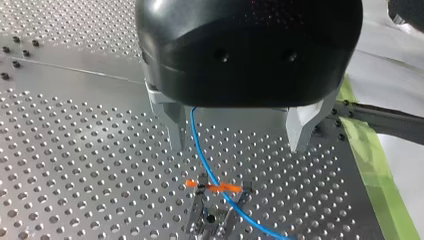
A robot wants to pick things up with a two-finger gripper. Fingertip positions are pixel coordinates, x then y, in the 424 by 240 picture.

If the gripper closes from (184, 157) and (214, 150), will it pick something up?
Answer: Yes

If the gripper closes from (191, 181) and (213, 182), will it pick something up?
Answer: No

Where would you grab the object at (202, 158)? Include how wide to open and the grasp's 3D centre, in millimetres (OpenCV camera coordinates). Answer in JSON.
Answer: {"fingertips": [[188, 150], [208, 148]], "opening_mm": 28, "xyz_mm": [-22, 26, 398]}

